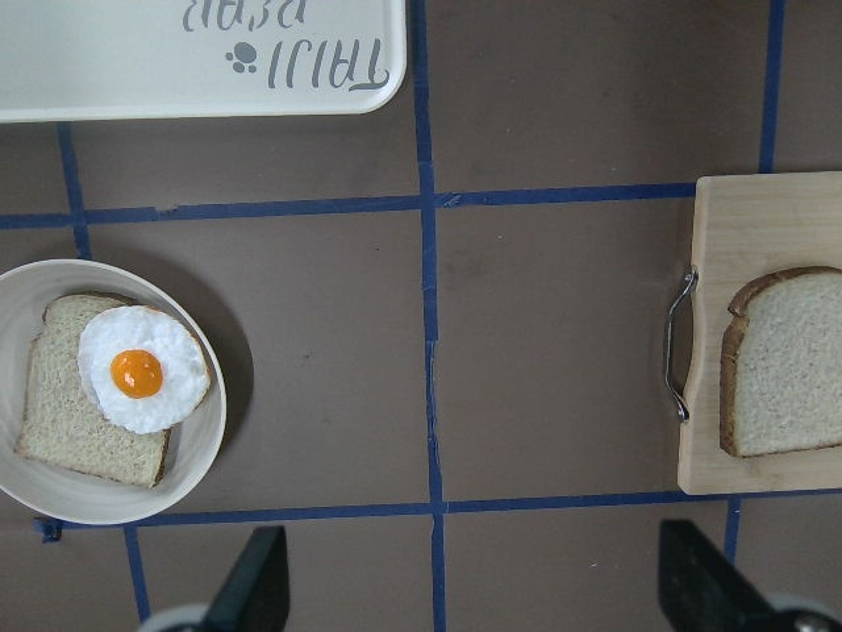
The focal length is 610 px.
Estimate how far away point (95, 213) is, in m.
0.425
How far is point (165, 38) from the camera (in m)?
0.396
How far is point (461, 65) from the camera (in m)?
0.405
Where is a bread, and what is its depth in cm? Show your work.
Location: (782, 341)
Endpoints: (780, 271), (780, 452)
Apparent span = 452 - 271 = 181 px
Real span ≈ 13.6 cm
Distance from the camera = focal length × real span / apparent span = 610 × 13.6 / 181 = 45.8 cm
